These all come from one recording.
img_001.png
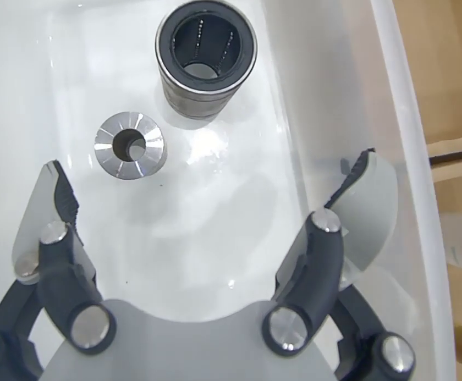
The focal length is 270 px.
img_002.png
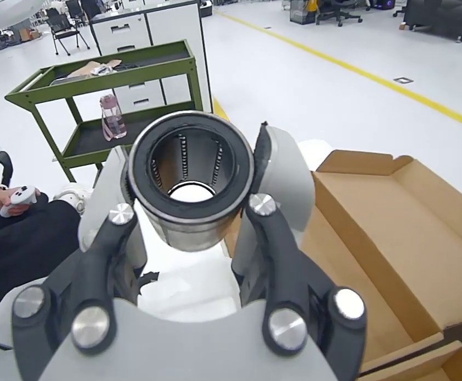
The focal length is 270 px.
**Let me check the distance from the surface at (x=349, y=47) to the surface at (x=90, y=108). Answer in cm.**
281.8 cm

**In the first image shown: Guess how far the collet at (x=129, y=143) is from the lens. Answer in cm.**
14.3 cm

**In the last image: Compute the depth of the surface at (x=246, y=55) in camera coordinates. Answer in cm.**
294.9 cm

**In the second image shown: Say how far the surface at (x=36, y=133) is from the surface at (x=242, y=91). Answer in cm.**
186.7 cm

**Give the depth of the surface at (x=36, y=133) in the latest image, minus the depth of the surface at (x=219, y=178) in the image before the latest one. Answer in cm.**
186.6 cm

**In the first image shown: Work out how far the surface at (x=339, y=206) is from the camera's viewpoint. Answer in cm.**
9.3 cm

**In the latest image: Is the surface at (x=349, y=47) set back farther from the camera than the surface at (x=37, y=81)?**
Yes

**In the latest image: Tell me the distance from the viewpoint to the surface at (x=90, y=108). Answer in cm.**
236.2 cm

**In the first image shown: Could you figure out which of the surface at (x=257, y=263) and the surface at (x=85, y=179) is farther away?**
The surface at (x=257, y=263)

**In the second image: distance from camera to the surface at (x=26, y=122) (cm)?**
221.6 cm

